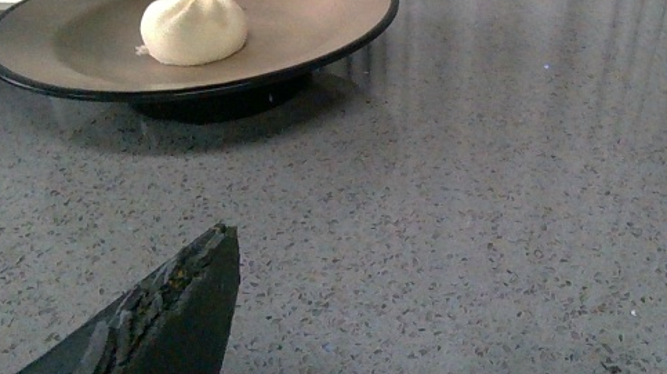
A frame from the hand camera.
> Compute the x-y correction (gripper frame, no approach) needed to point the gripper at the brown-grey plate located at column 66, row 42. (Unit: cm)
The gripper should go 20.8 cm to the left and 5.3 cm down.
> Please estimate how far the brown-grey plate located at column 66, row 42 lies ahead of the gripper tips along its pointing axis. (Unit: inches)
Around 8.9 in to go.
